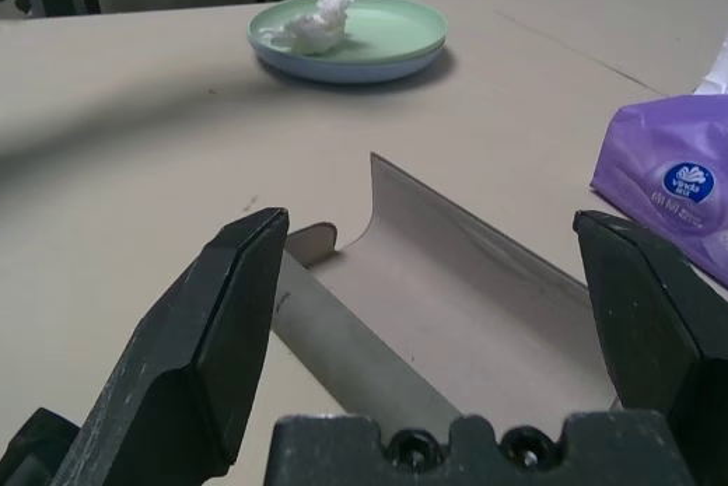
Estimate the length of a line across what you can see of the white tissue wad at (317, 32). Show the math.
Actual size: about 3.9 cm
Opposite edges: (305, 12), (327, 49)
Apparent size = sqrt((327 - 305)^2 + (49 - 12)^2) = 43 px
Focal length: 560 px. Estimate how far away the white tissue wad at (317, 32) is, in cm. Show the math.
Depth = focal length * actual size / apparent size = 560 * 3.9 / 43 = 50.8 cm
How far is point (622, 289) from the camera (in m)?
0.10
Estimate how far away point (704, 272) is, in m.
0.30
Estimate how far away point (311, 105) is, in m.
0.45
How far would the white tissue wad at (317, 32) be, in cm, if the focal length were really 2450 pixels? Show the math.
Depth = focal length * actual size / apparent size = 2450 * 3.9 / 43 = 222.2 cm
